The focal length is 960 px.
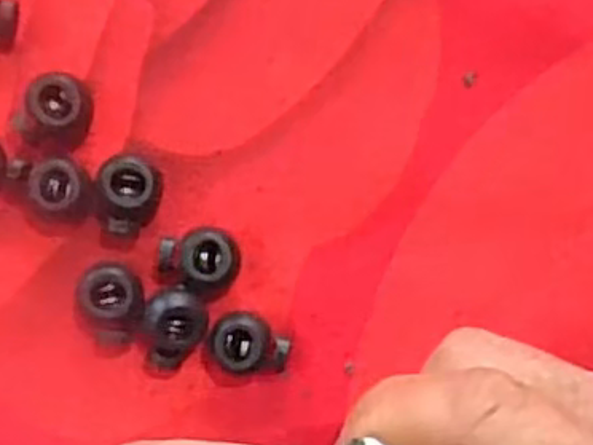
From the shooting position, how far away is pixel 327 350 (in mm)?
237

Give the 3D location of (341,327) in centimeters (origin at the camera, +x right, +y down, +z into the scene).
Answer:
(1.1, 2.6, 23.8)

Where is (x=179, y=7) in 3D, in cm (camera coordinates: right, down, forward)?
(-2.8, -5.2, 24.4)

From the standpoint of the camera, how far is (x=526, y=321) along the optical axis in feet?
0.79

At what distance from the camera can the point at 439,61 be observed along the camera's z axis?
245 mm

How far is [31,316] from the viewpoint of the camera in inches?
9.31

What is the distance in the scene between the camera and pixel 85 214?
0.784 ft

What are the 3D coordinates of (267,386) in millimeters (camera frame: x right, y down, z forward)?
(-7, 41, 239)

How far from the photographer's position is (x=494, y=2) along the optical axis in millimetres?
247

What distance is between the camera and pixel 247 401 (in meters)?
0.24

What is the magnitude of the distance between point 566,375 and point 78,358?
117mm

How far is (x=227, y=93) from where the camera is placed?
0.800ft

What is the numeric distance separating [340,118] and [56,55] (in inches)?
2.77

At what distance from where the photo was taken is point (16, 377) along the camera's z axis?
23.6cm
